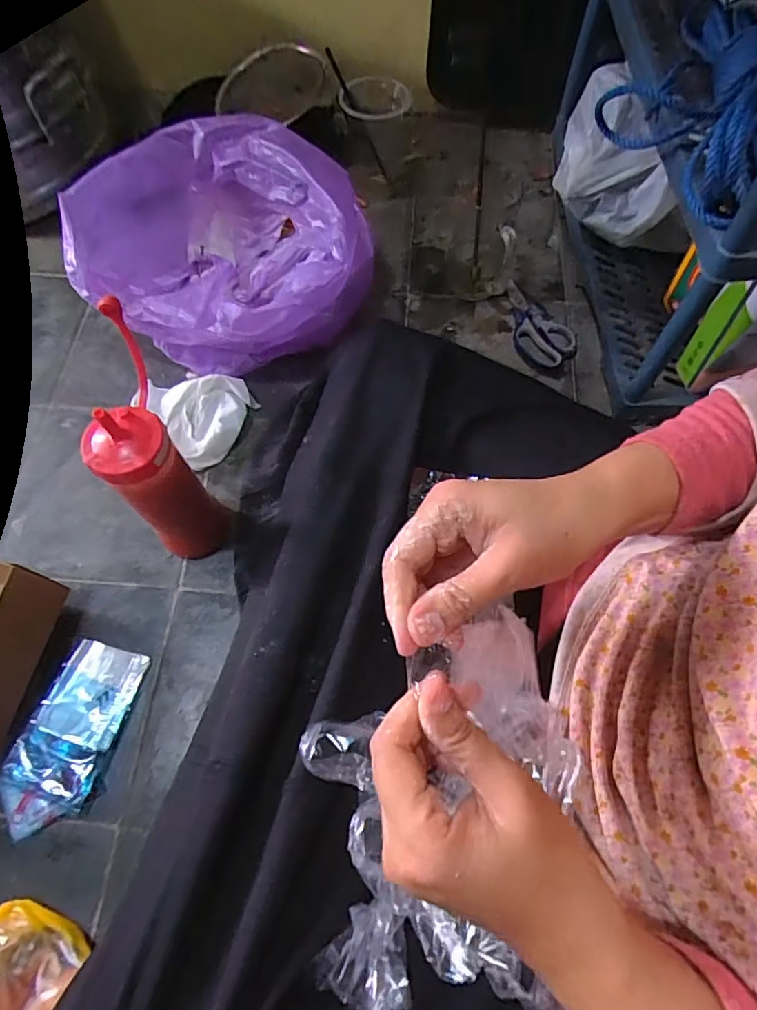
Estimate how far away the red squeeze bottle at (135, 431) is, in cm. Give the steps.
Edge pixels: (97, 307), (222, 548)
True size: about 23.1 cm
Apparent size = sqrt((222 - 97)^2 + (548 - 307)^2) = 271 px
Focal length: about 530 px
Depth = focal length * true size / apparent size = 530 * 23.1 / 271 = 45.2 cm
